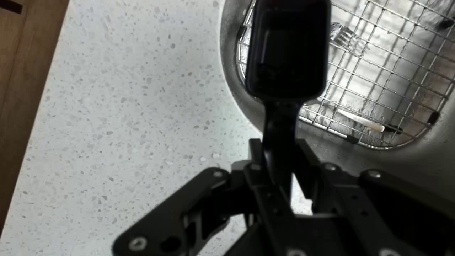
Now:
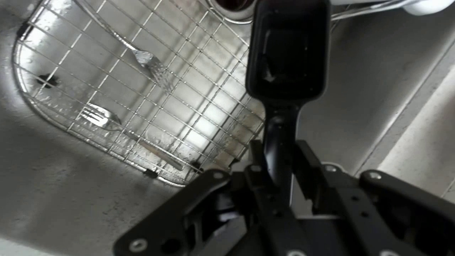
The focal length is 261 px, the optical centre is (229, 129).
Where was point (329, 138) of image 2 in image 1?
out of view
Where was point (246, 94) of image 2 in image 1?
[436, 38]
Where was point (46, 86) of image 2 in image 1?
hidden
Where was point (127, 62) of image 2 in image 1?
hidden
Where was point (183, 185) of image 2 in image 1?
[385, 147]
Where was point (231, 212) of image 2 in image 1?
on the gripper
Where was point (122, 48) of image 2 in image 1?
hidden
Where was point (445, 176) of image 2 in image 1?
out of view
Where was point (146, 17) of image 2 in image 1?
out of view
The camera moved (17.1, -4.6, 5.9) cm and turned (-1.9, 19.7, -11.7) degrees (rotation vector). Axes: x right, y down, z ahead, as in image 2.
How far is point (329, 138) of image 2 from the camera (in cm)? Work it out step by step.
Match in image 1: out of view, so can't triangulate
Depth ≈ 36.0 cm
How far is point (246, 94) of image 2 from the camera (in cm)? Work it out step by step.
Match in image 1: (436, 38)
Lens distortion: small
Corrected for the turn = (436, 38) rotated by (1.9, -19.7, 11.7) degrees = (330, 74)
Disparity in x = 330 - 246 = 84 px
Pixels from centre = 330 - 229 = 101 px
Depth = (focal length · move right - pixels from centre · move ahead) / disparity = (261 · 17.1 - 101 · 5.9) / 84 = (4463.1 - 595.9) / 84 = 3867.2 / 84 = 46.0 cm
